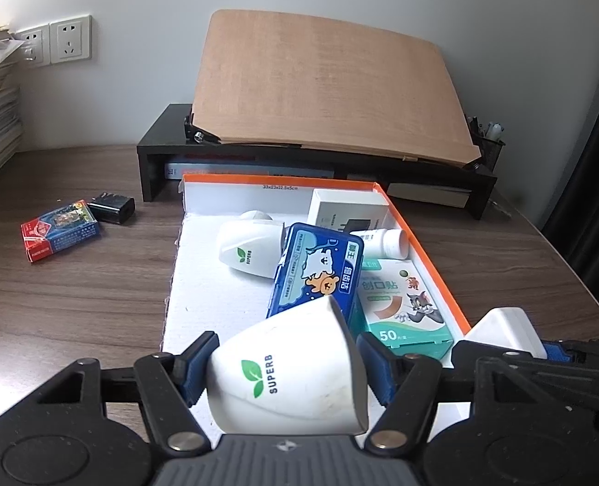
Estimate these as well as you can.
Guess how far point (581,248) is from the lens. about 652 millimetres
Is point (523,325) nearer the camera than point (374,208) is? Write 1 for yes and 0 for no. 1
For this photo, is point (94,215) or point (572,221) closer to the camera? point (94,215)
